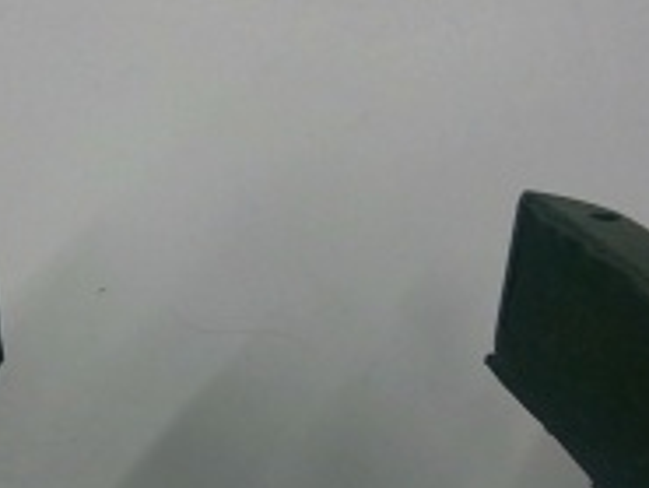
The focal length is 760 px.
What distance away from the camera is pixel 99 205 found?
0.489 feet

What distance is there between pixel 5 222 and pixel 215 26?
6.9cm

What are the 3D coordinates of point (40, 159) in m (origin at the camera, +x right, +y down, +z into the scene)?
(-0.060, -0.018, 0.155)

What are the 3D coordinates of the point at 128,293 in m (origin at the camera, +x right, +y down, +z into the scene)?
(-0.037, 0.009, 0.138)

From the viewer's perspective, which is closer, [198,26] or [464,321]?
[464,321]

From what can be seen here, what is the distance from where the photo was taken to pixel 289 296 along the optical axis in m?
0.139

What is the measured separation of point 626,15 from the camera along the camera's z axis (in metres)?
0.182

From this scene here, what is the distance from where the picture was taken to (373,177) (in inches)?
6.10

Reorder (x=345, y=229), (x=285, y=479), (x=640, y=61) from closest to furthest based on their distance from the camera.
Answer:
(x=285, y=479) < (x=345, y=229) < (x=640, y=61)

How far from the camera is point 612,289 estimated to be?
3.52 inches

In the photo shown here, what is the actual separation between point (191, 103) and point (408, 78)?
47 mm

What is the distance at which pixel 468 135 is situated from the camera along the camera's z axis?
0.530 ft

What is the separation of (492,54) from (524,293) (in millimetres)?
85

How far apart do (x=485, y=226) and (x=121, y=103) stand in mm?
81

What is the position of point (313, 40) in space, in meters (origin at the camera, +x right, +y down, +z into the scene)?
(-0.003, -0.046, 0.177)

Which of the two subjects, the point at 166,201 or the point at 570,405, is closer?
the point at 570,405

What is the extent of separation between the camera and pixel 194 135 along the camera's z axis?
0.160m

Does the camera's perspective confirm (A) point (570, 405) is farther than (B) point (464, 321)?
No

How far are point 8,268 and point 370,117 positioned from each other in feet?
0.262

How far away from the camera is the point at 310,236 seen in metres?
0.146

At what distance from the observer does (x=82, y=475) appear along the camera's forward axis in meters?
0.118

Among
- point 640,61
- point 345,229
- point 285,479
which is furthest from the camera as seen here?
point 640,61
